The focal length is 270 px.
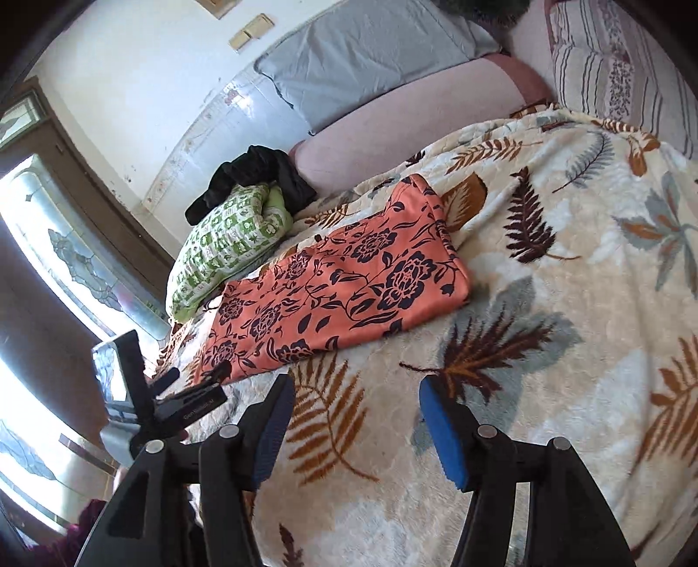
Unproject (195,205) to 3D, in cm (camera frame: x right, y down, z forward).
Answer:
(-49.3, -31.7, 68.7)

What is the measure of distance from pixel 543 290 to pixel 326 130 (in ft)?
2.291

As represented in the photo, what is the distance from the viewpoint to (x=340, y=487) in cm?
18.3

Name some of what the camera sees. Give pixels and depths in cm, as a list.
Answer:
- garment (340, 288): 33.7 cm

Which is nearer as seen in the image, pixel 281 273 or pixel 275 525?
pixel 275 525

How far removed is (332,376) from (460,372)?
5.42 inches

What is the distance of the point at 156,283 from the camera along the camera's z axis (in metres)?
1.068

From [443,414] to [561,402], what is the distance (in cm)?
12.6

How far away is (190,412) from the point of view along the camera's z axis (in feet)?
0.655

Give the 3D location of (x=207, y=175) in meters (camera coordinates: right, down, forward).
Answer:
(-0.626, -0.566, 0.922)

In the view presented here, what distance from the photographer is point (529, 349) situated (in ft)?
0.575

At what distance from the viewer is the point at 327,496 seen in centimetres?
18.4

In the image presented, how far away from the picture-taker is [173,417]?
0.182m

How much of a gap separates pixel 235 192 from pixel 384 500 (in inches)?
31.82

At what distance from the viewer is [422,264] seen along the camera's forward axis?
263 millimetres

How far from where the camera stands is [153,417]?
172 millimetres

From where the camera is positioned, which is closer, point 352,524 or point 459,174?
point 352,524

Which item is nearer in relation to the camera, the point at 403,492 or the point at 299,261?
the point at 403,492
